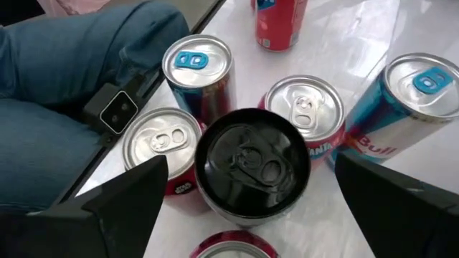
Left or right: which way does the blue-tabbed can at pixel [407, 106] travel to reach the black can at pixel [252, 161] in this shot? left
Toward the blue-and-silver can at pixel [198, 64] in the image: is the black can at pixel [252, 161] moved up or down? up
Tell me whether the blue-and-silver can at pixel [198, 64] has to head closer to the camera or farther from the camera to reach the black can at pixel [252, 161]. closer
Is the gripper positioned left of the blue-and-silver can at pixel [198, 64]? No
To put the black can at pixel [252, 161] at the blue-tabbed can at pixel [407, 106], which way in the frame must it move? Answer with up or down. up
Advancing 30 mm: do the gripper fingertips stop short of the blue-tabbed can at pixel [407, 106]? Yes
